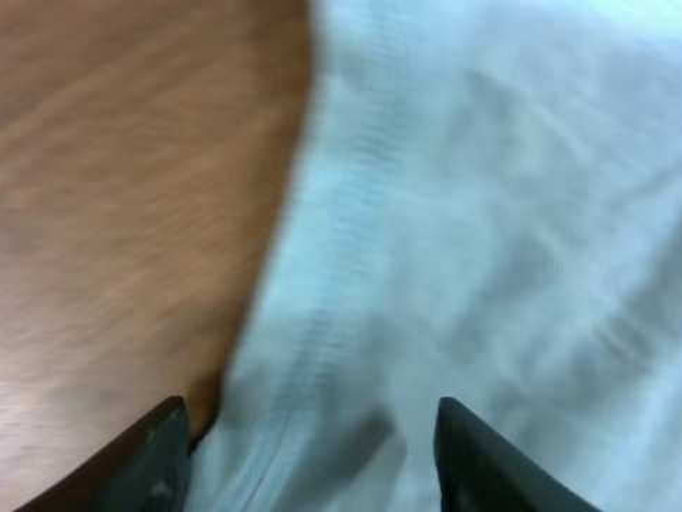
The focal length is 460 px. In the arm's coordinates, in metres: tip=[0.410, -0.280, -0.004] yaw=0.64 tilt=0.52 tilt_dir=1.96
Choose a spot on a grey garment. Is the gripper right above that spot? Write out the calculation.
Grey garment: at (519, 269)
Going straight down, the gripper lands at: (307, 411)
Gap right in the image: about 0.051 m
Gap up in the image: about 0.032 m
Image right, in the arm's axes = (cos(yaw), sin(yaw)) = (cos(0.64), sin(0.64)) = (0.802, 0.597)
Image up, in the arm's axes = (-sin(yaw), cos(yaw)) = (-0.597, 0.802)
Move = gap right * image right + gap up * image up = 0.051 * (0.802, 0.597) + 0.032 * (-0.597, 0.802) = (0.022, 0.056) m
Target = tip + move = (0.410, -0.280) + (0.022, 0.056) = (0.432, -0.224) m
Distance to move = sqrt(0.022^2 + 0.056^2) = 0.060 m
Lined up (within 0.02 m)? 0.060 >= 0.02, so no
